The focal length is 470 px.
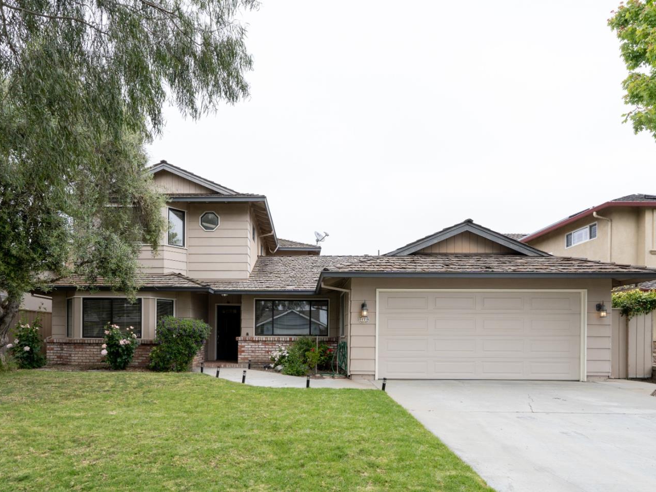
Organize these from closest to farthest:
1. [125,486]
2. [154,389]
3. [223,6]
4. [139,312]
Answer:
1. [125,486]
2. [223,6]
3. [154,389]
4. [139,312]

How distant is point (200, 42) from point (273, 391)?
20.9ft

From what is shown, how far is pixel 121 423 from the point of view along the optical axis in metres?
6.48

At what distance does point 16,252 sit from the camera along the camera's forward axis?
861 cm

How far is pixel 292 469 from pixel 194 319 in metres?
9.19

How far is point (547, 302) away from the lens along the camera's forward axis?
36.8 feet

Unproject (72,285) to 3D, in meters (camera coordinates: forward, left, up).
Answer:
(13.11, 7.10, -1.10)

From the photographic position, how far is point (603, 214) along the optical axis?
1519cm

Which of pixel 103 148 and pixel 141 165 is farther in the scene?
pixel 141 165

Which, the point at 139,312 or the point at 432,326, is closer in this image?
the point at 432,326

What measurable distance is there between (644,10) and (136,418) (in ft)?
38.7

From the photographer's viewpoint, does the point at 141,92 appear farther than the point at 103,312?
No

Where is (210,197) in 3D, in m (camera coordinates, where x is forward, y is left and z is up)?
(14.42, 3.60, 1.49)

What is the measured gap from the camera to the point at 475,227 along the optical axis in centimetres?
1261

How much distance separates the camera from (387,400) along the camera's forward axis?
831 centimetres

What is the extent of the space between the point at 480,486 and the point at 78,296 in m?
12.6

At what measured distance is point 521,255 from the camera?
40.9ft

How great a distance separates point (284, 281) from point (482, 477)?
34.8ft

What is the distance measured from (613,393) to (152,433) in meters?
8.73

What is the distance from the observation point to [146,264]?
46.7ft

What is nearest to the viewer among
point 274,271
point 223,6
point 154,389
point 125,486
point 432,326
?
point 125,486

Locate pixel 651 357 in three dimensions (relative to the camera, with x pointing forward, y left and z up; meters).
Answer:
(12.03, -8.29, -2.85)

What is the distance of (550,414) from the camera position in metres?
7.59
